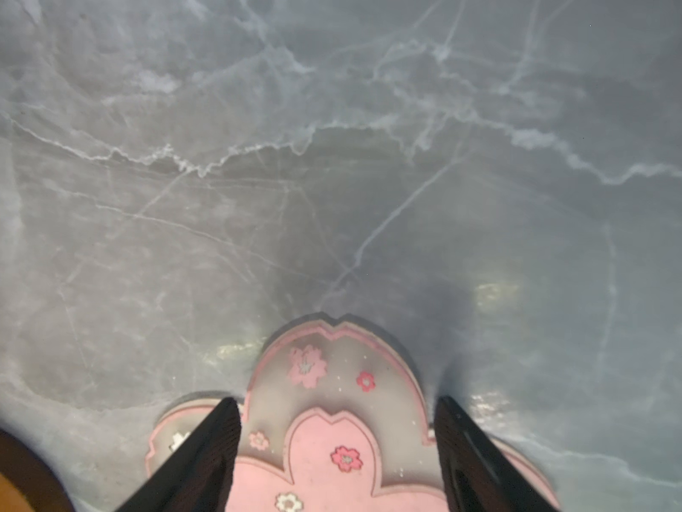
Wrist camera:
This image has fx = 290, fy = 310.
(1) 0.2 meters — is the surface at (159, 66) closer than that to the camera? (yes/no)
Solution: yes
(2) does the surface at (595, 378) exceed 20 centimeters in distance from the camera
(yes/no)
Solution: no
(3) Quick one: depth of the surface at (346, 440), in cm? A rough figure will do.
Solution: around 11 centimeters
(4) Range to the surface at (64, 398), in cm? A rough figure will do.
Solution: around 12 centimeters
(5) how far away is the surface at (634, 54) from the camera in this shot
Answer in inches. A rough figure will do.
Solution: around 3 inches
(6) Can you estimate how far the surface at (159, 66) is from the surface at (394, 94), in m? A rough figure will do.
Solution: around 0.08 meters
